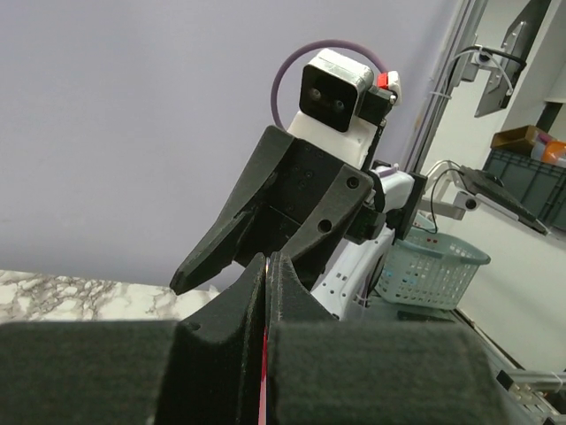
What's the difference between how far the spot at 489,122 is and how far the spot at 214,163 is from the camera (metres)?
~1.958 m
The spot at 192,302 and the spot at 489,122: distance (metres)?
~2.784 m
The spot at 192,302 or the spot at 550,262, farther from camera?
the spot at 550,262
Which is farther away in this picture, the spot at 69,23 or the spot at 540,81?
the spot at 540,81
How much distance lies between the spot at 540,81 and the spot at 199,81, point to point (metres)?
~2.975 m
What's the camera's distance to the spot at 199,81 (metres)?
~0.634 m
